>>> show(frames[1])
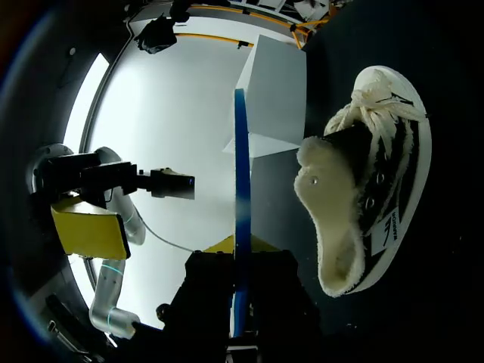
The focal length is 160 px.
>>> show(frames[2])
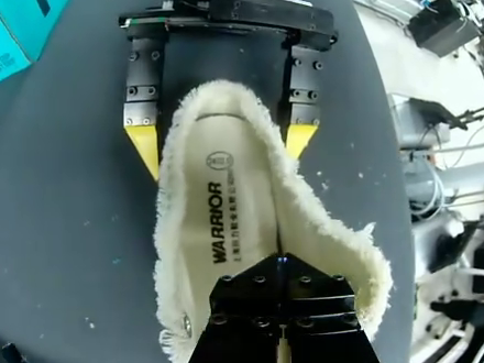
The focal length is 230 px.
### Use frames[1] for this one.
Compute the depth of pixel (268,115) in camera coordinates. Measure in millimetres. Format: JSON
{"result_mm": 303}

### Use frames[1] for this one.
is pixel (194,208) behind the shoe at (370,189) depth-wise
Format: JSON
{"result": true}

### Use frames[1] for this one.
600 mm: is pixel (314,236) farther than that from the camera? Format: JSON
{"result": false}

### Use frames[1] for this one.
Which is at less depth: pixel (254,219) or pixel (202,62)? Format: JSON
{"result": "pixel (254,219)"}

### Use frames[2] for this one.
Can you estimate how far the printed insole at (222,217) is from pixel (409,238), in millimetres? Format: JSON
{"result_mm": 194}

